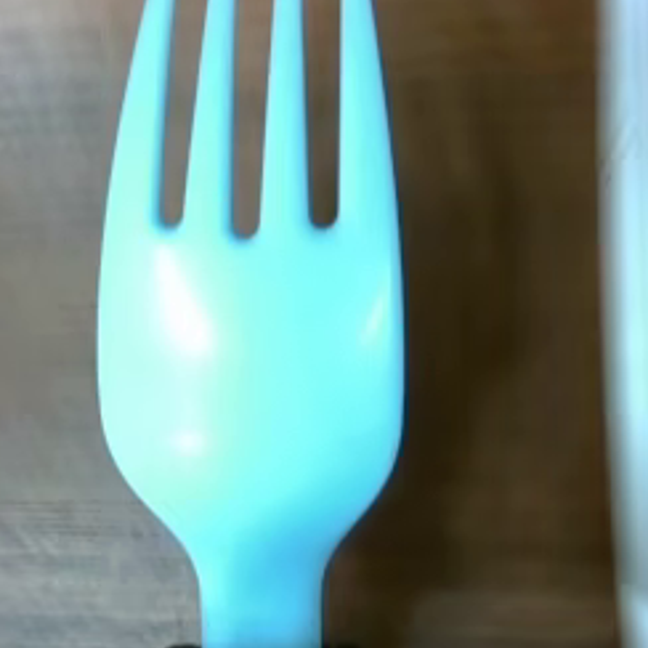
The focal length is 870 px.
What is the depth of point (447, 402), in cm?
9.9
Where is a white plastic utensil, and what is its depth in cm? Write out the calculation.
Pixel: (250, 325)
Edges: (102, 393), (402, 393)
Span in the image = 402 − 102 = 300 px
Real span ≈ 2.8 cm
Distance = focal length × real span ÷ span in the image = 870 × 2.8 ÷ 300 = 8.1 cm
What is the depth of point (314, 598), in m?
0.08
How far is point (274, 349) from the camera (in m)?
0.08
